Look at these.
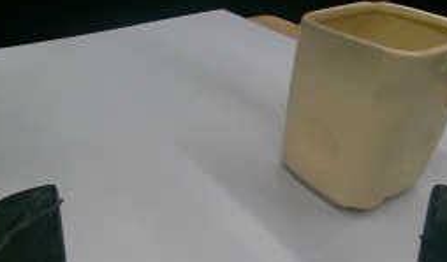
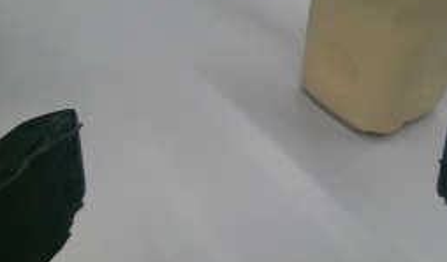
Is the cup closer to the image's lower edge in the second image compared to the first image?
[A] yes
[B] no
[B]

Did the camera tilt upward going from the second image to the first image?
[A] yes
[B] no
[A]

